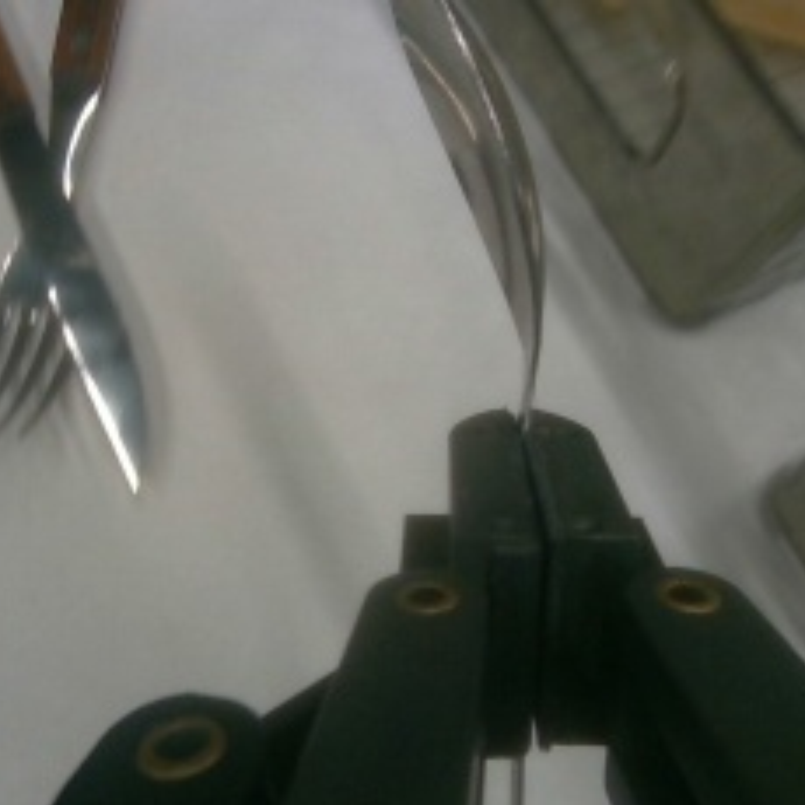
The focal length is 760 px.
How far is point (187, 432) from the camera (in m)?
0.186
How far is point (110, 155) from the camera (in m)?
0.206
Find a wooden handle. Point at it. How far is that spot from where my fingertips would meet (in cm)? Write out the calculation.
Where the fingertips would meet: at (507, 466), depth ≈ 11.2 cm
Wooden handle: at (68, 61), depth ≈ 20.4 cm
Ahead = object depth − fingertip depth = 20.4 − 11.2 = 9.2 cm
Right of the fingertips ≈ -11.1 cm
Down from the fingertips ≈ -10.4 cm
Straight-line distance = √(ahead² + right² + down²) = √(9.2² + (-11.1)² + (-10.4)²) = 17.8 cm
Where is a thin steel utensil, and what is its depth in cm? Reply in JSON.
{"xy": [54, 334], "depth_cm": 18.9}
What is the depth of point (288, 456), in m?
0.187
